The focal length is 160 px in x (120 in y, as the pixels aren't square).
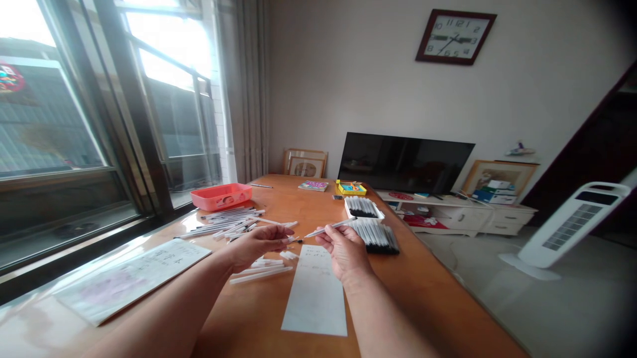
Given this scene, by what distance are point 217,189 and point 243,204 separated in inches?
5.95

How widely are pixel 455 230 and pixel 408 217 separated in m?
0.495

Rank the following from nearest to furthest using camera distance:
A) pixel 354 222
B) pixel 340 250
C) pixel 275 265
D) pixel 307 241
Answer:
pixel 340 250 → pixel 275 265 → pixel 307 241 → pixel 354 222

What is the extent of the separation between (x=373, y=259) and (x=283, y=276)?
241 millimetres

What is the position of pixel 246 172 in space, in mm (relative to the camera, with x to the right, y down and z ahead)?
(-600, -118, 1300)

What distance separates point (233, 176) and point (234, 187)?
587 millimetres

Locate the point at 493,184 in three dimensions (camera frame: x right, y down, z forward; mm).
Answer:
(2124, 20, 1952)

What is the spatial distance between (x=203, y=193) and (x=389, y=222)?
767 millimetres

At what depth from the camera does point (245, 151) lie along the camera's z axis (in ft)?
4.007

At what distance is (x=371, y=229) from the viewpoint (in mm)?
495

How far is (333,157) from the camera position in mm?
1751

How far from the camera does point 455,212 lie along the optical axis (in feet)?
5.968

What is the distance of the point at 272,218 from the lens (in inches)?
23.17

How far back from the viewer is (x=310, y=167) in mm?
1857

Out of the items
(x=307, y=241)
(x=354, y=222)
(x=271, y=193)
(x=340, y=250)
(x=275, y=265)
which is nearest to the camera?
(x=340, y=250)

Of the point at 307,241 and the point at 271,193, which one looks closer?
the point at 307,241

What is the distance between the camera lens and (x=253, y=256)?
0.939ft

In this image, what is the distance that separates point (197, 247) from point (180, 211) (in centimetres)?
81.9

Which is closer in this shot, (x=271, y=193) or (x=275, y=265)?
(x=275, y=265)

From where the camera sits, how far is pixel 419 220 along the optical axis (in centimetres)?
204.4

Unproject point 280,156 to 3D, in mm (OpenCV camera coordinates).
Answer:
(-458, -410, 1823)

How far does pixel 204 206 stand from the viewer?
593mm
